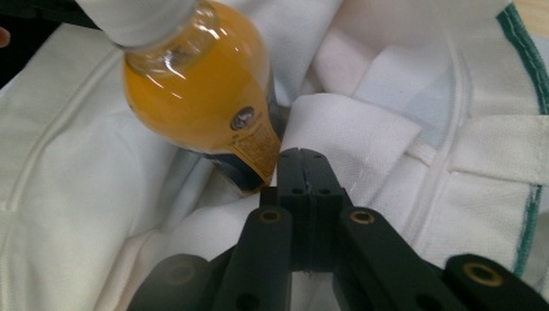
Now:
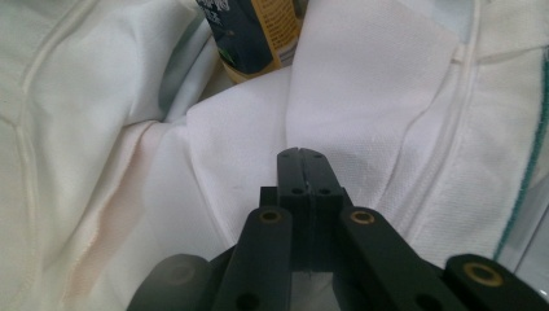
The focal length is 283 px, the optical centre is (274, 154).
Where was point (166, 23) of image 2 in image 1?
[166, 145]
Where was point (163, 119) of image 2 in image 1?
[162, 226]
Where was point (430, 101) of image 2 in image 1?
hidden
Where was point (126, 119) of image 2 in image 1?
[128, 232]
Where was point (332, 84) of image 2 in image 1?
hidden
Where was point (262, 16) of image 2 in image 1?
[248, 163]
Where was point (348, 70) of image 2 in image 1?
hidden
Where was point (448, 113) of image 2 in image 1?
hidden
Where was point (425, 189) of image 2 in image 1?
out of view
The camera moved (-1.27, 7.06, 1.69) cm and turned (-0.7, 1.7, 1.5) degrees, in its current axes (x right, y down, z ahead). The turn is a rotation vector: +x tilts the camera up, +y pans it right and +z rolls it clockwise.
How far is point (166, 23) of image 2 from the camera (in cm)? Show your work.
In image 1: (166, 145)
Lens distortion: small
With the camera's turn undone = (166, 145) rotated by (0.7, -1.7, -1.5) degrees = (156, 144)
Shift in y = 144 - 23 = 121 px
Pixels from centre = 144 - 154 = -10 px
Depth = (focal length * move down - pixels from centre * move ahead) / shift = (283 * 7.06 - (-10) * 1.69) / 121 = (1997.98 - (-16.9)) / 121 = 2014.88 / 121 = 16.7 cm
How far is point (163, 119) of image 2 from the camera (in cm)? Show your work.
In image 1: (162, 226)
Lens distortion: small
With the camera's turn undone = (162, 226) rotated by (0.7, -1.7, -1.5) degrees = (154, 226)
Shift in y = 226 - 119 = 107 px
Pixels from centre = 226 - 154 = 72 px
Depth = (focal length * move down - pixels from centre * move ahead) / shift = (283 * 7.06 - 72 * 1.69) / 107 = (1997.98 - 121.68) / 107 = 1876.3 / 107 = 17.5 cm
